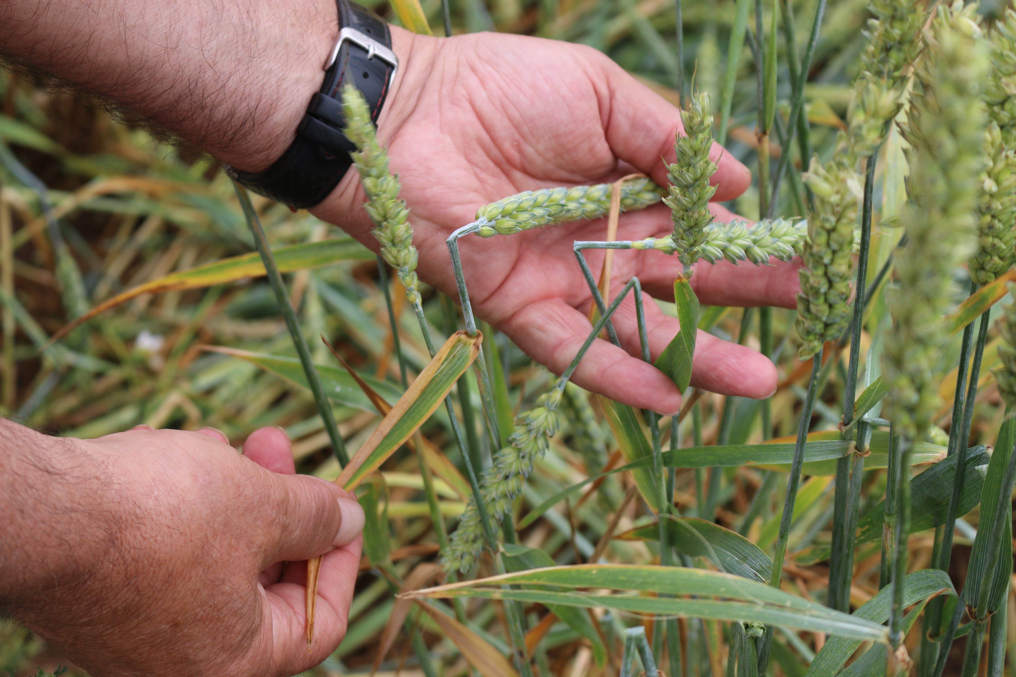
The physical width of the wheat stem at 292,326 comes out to 0.5 cm.
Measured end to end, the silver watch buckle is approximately 2.7 cm.
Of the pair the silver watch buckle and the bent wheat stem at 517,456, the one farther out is the silver watch buckle.
